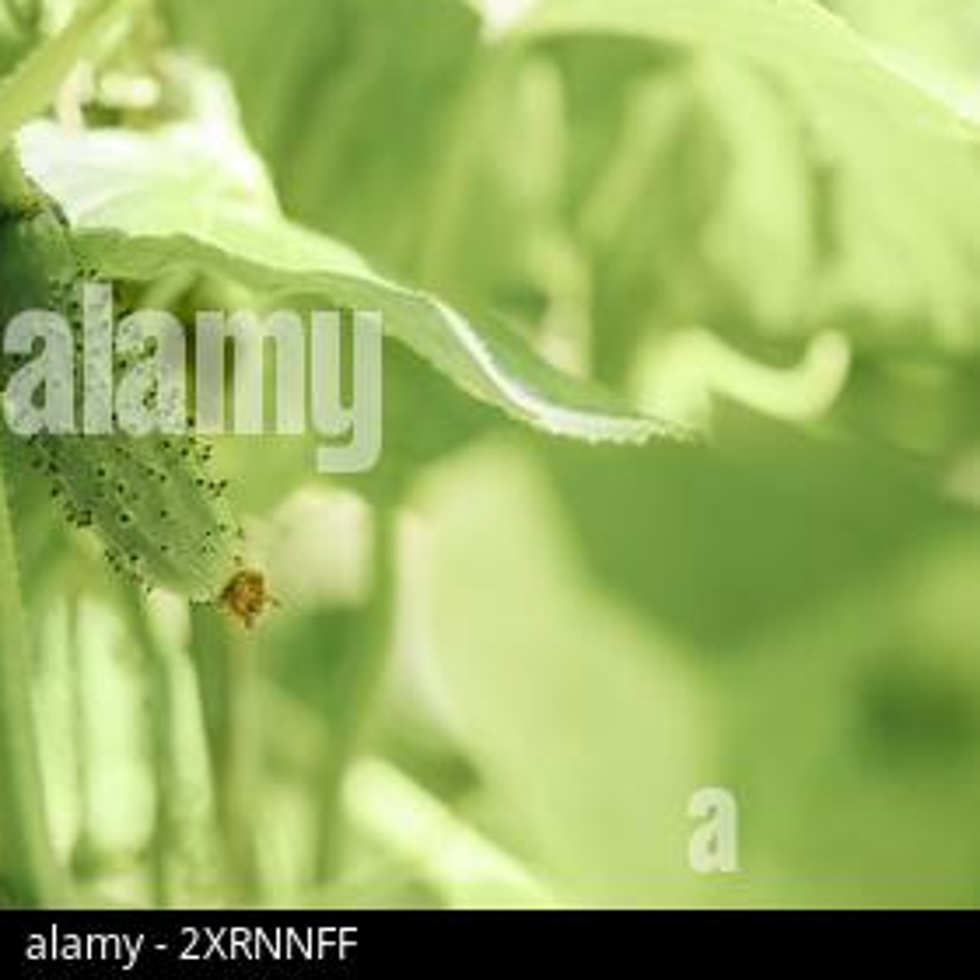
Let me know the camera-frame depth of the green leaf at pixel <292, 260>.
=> The camera sees the green leaf at pixel <292, 260> at a depth of 55.4 centimetres.
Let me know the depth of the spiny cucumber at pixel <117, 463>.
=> The camera sees the spiny cucumber at pixel <117, 463> at a depth of 56.0 centimetres.
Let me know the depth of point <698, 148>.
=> The camera sees point <698, 148> at a depth of 80.4 centimetres.
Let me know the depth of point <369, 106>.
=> The camera sees point <369, 106> at a depth of 75.6 centimetres.
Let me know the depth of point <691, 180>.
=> The camera sees point <691, 180> at a depth of 80.6 centimetres.
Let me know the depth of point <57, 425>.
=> The camera sees point <57, 425> at a depth of 56.0 centimetres.
